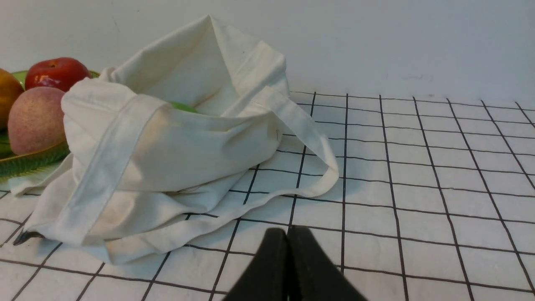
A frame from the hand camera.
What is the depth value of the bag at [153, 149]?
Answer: 32.5 centimetres
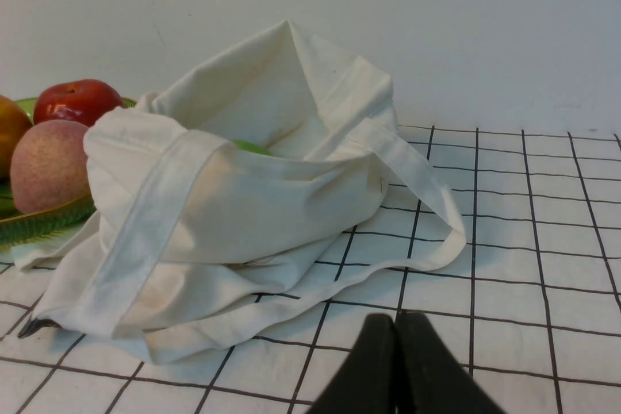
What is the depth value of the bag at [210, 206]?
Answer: 32.5 centimetres
